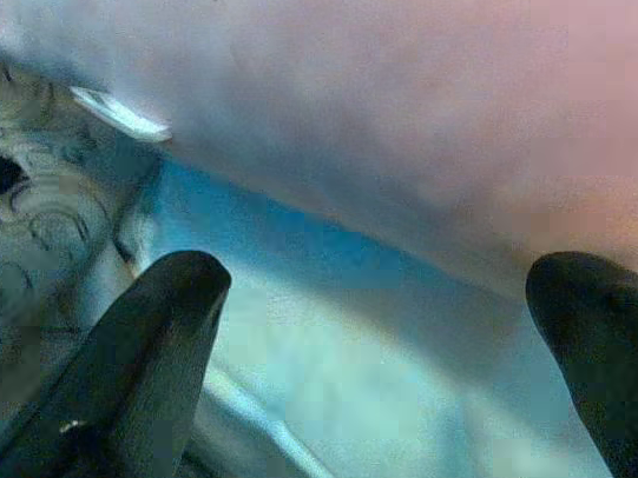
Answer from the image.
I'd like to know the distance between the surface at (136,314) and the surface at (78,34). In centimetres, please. 11.0 cm
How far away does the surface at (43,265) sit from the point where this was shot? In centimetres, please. 22.3 cm
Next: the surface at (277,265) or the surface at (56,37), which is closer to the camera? The surface at (56,37)
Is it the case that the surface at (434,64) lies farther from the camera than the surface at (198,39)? No
